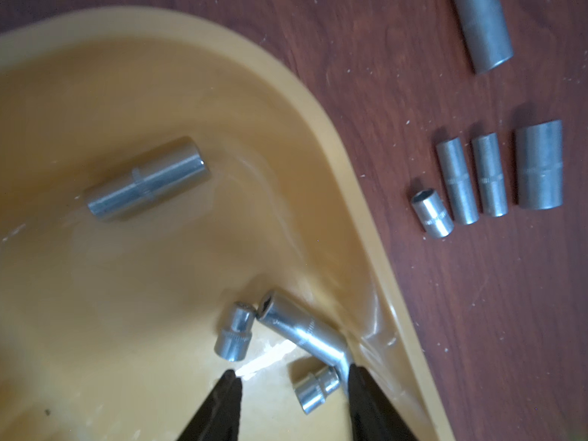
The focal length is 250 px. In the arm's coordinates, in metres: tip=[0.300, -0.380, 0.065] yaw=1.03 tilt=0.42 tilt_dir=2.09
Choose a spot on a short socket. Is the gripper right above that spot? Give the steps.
Short socket: at (316, 388)
Where the gripper would land: (284, 326)
Gap right in the picture ≈ 0.018 m
Gap up in the picture ≈ -0.035 m
Picture right, in the arm's axes = (cos(yaw), sin(yaw)) = (cos(1.03), sin(1.03)) = (0.515, 0.857)
Picture up, in the arm's axes = (-sin(yaw), cos(yaw)) = (-0.857, 0.515)
Move = gap right * picture right + gap up * picture up = 0.018 * (0.515, 0.857) + (-0.035) * (-0.857, 0.515) = (0.039, -0.003) m
New position = tip + move = (0.300, -0.380) + (0.039, -0.003) = (0.339, -0.383) m
Distance to move = sqrt(0.039^2 + (-0.003)^2) = 0.039 m
Lined up (within 0.02 m)? 0.039 >= 0.02, so no
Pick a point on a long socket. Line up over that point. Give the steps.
Long socket: at (301, 332)
Where the gripper would land: (284, 326)
Gap right in the picture ≈ 0.009 m
Gap up in the picture ≈ -0.004 m
Picture right, in the arm's axes = (cos(yaw), sin(yaw)) = (cos(1.03), sin(1.03)) = (0.515, 0.857)
Picture up, in the arm's axes = (-sin(yaw), cos(yaw)) = (-0.857, 0.515)
Move = gap right * picture right + gap up * picture up = 0.009 * (0.515, 0.857) + (-0.004) * (-0.857, 0.515) = (0.008, 0.006) m
New position = tip + move = (0.300, -0.380) + (0.008, 0.006) = (0.308, -0.374) m
Distance to move = sqrt(0.008^2 + 0.006^2) = 0.010 m
Lined up already (within 0.02 m)? 0.010 < 0.02, so yes
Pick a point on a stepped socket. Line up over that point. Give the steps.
Stepped socket: at (147, 179)
Where the gripper would land: (284, 326)
Gap right in the picture ≈ -0.058 m
Gap up in the picture ≈ 0.069 m
Picture right, in the arm's axes = (cos(yaw), sin(yaw)) = (cos(1.03), sin(1.03)) = (0.515, 0.857)
Picture up, in the arm's axes = (-sin(yaw), cos(yaw)) = (-0.857, 0.515)
Move = gap right * picture right + gap up * picture up = -0.058 * (0.515, 0.857) + 0.069 * (-0.857, 0.515) = (-0.089, -0.014) m
New position = tip + move = (0.300, -0.380) + (-0.089, -0.014) = (0.211, -0.394) m
Distance to move = sqrt((-0.089)^2 + (-0.014)^2) = 0.090 m
Lined up already (within 0.02 m)? 0.090 >= 0.02, so no
